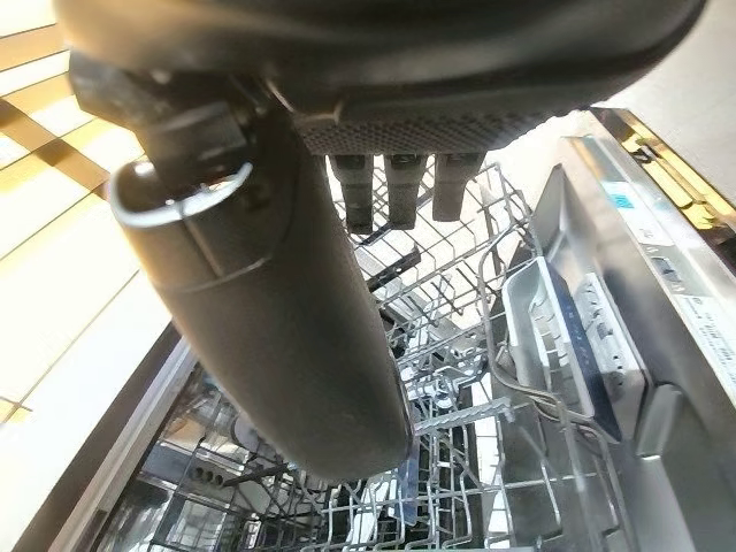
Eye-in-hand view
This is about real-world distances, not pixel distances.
the spot at pixel (365, 294) distance from the spot at pixel (236, 342)	2.9 centimeters
3D dist the spot at pixel (207, 321) to the spot at pixel (322, 215)	2.9 centimeters
the spot at pixel (405, 420) distance from viewpoint	10.0 centimeters
range the spot at pixel (405, 420) to the spot at pixel (239, 311)	6.0 centimeters
the spot at pixel (236, 342) depth (from camera)	6.9 centimeters
distance camera to the spot at pixel (322, 215)	6.5 centimeters
